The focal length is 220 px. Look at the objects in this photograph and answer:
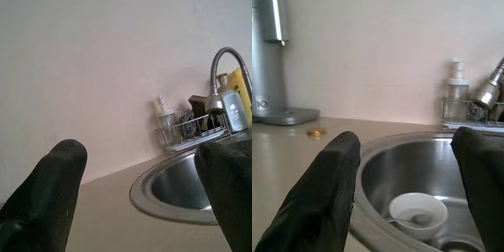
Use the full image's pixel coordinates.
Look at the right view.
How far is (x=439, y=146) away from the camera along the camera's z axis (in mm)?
500

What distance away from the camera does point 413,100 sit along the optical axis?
62.0cm

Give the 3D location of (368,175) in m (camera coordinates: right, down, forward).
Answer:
(-0.016, 0.086, 0.386)

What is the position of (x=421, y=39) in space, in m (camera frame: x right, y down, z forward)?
(0.118, -0.234, 0.575)

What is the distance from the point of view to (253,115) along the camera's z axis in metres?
0.658

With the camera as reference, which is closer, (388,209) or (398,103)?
(388,209)

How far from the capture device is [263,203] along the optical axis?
265mm

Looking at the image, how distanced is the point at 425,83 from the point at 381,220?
0.444 m

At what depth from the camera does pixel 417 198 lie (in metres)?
0.468

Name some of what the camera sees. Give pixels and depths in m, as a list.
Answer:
- small white bowl (418, 212): 0.447 m

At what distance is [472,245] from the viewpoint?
1.373 feet

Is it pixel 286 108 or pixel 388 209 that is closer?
pixel 388 209

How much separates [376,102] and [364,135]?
0.163m

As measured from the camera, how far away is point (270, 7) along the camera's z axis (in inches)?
23.51

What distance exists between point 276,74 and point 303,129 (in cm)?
23.6

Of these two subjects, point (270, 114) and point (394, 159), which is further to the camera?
point (270, 114)

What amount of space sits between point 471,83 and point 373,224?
0.461 meters

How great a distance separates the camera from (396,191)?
0.464 m
